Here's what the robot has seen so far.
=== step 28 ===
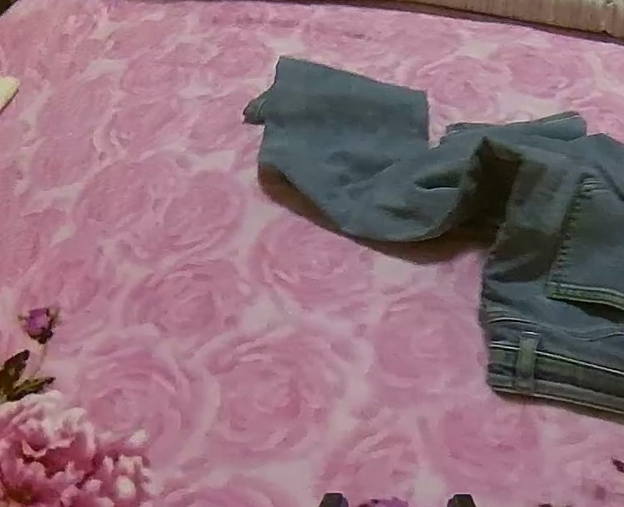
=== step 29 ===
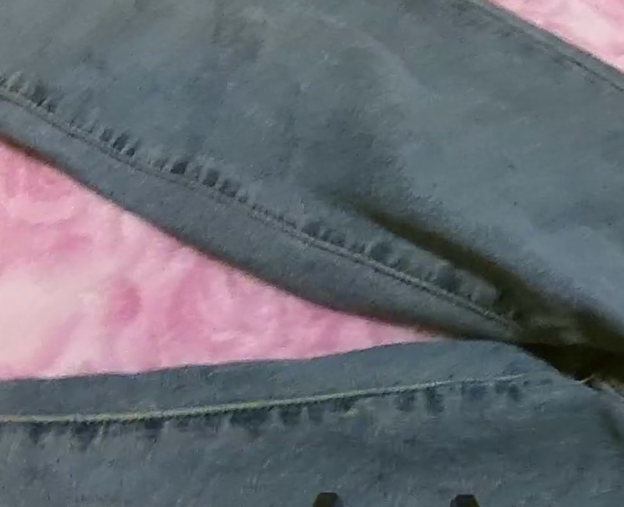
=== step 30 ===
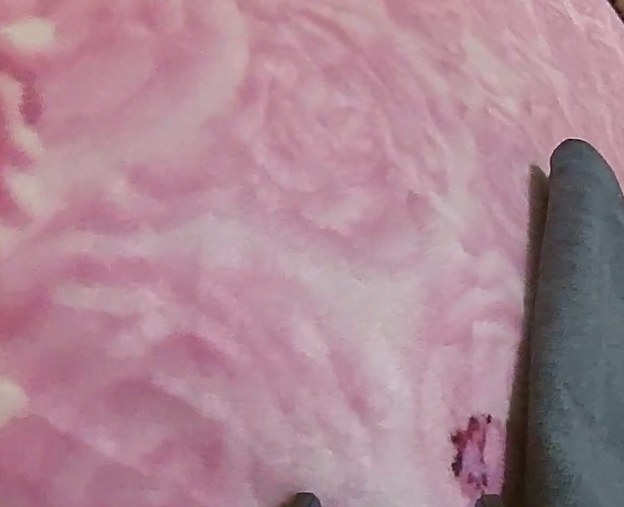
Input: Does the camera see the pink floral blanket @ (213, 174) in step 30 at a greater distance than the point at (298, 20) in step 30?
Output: no
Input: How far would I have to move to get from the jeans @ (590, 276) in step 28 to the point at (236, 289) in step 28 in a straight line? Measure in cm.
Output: Estimated: 31.7 centimeters.
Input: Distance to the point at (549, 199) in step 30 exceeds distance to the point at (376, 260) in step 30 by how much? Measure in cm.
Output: 9.5 centimeters behind.
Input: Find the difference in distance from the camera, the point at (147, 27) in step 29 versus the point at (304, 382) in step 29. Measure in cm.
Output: 6.2 centimeters, approximately.
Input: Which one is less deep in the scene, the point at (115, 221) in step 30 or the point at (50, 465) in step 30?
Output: The point at (50, 465) in step 30 is closer to the camera.
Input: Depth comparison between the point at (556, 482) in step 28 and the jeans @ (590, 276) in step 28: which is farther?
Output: The jeans @ (590, 276) in step 28, by depth.
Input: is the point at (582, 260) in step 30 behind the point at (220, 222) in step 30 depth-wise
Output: yes
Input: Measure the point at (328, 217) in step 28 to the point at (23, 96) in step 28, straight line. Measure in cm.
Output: Somewhere around 57.2 centimeters.
